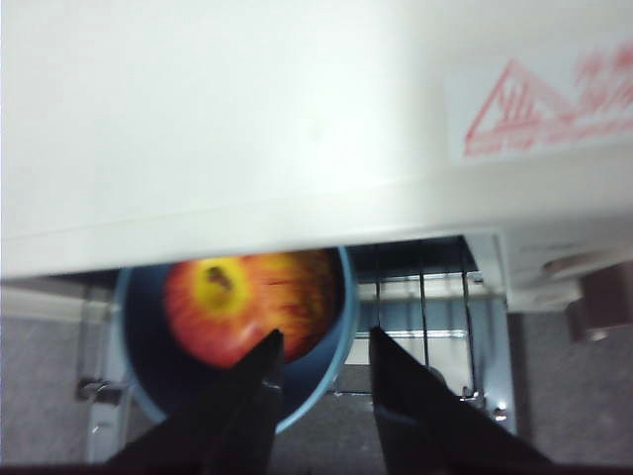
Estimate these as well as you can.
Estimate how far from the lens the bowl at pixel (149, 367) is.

20.1 centimetres.

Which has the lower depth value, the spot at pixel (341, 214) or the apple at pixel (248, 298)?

The spot at pixel (341, 214).

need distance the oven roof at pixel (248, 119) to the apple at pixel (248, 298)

8.4 centimetres.

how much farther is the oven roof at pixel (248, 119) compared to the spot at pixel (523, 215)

2.3 centimetres.

